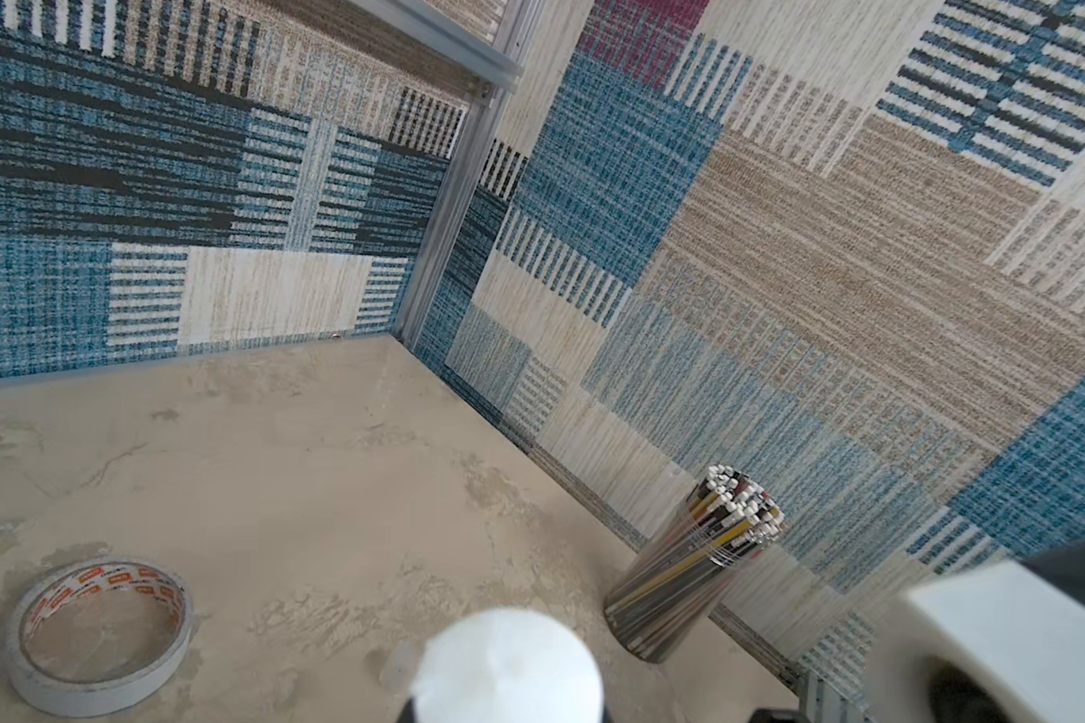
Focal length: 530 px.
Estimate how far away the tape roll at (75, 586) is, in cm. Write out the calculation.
Real size ≈ 9.4 cm
Edge pixels: (75, 564), (123, 708)
Size in the image = √((123 - 75)² + (708 - 564)²) = 152 px
Depth = focal length × real size / size in the image = 530 × 9.4 / 152 = 32.8 cm
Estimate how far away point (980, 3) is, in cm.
45.8
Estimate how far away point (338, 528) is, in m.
0.490
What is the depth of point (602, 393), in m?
0.732
